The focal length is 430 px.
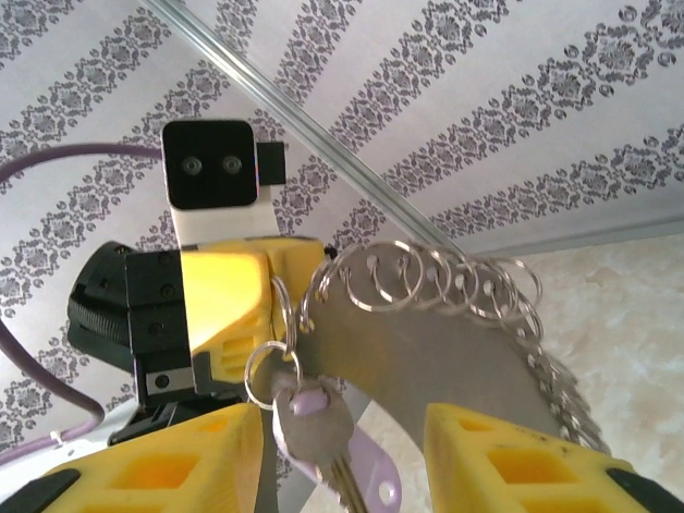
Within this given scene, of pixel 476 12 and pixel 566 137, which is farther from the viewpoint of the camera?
pixel 566 137

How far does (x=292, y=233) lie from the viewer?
83.4cm

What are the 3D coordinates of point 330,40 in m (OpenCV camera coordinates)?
(-0.017, -0.317, 0.630)

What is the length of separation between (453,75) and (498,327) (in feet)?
1.653

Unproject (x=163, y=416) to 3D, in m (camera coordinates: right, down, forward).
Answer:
(-0.109, 0.098, 0.260)

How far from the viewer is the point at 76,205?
716 mm

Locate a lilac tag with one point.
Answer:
(368,471)

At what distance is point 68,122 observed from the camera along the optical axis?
2.371 feet

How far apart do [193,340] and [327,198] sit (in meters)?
0.745

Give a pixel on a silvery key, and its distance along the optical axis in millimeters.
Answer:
(316, 424), 112 millimeters

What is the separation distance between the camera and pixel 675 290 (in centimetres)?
43.0

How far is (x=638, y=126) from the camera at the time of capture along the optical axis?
452 mm

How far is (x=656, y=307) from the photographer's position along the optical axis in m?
0.435

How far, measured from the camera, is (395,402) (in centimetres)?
12.1

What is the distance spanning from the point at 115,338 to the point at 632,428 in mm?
422

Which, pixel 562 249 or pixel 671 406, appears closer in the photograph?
pixel 671 406

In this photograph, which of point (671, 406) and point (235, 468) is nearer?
point (235, 468)

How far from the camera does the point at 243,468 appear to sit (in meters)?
0.079

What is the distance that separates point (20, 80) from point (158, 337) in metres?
0.763
